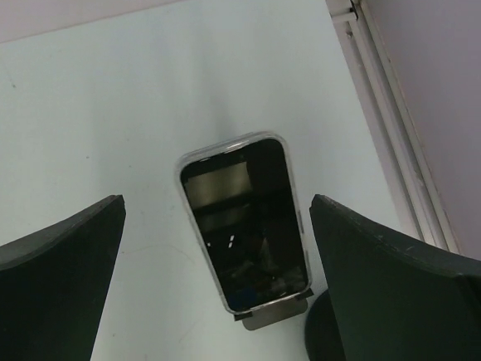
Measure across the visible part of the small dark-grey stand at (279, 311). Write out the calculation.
True span ≈ 7.1 cm
Opposite edges: (243, 324), (307, 301)
Apparent span = sqrt((307 - 243)^2 + (324 - 301)^2) = 68 px
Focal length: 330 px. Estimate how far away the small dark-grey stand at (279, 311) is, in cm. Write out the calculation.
Distance = focal length * true span / apparent span = 330 * 7.1 / 68 = 34.5 cm
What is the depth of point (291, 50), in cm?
40.3
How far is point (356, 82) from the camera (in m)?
0.407
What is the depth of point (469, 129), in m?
0.329
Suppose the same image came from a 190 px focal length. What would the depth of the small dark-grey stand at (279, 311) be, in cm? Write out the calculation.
Distance = focal length * true span / apparent span = 190 * 7.1 / 68 = 19.8 cm
